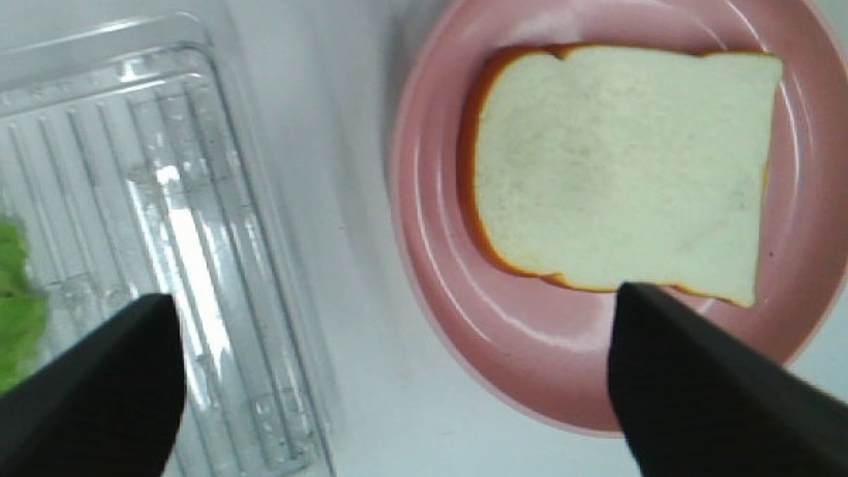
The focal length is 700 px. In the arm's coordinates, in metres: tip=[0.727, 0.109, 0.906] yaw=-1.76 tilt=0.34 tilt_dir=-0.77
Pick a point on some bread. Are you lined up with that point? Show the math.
Bread: pixel (613, 162)
Going straight down, the gripper lands at: (303, 196)
Gap right in the picture ≈ 0.123 m
Gap up in the picture ≈ 0.017 m
Picture right, in the arm's axes = (cos(yaw), sin(yaw)) = (cos(-1.76), sin(-1.76)) = (-0.188, -0.982)
Picture up, in the arm's axes = (-sin(yaw), cos(yaw)) = (0.982, -0.188)
Move = gap right × picture right + gap up × picture up = 0.123 × (-0.188, -0.982) + 0.017 × (0.982, -0.188) = (-0.006, -0.124) m
New position = tip + move = (0.727, 0.109) + (-0.006, -0.124) = (0.721, -0.015) m
Length of the move = √((-0.006)² + (-0.124)²) = 0.124 m
Lined up (within 0.02 m)? 0.124 ≥ 0.02, so no
